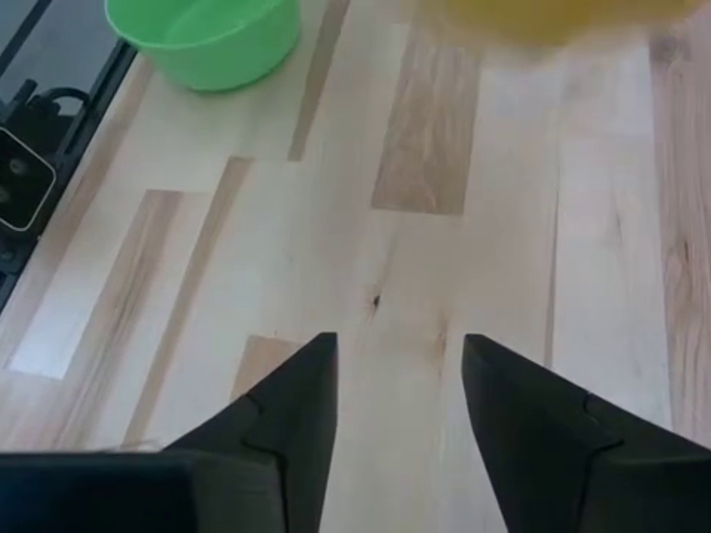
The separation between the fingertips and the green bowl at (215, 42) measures 222 millimeters.
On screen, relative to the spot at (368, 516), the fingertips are higher.
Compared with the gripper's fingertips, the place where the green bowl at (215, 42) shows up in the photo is higher.
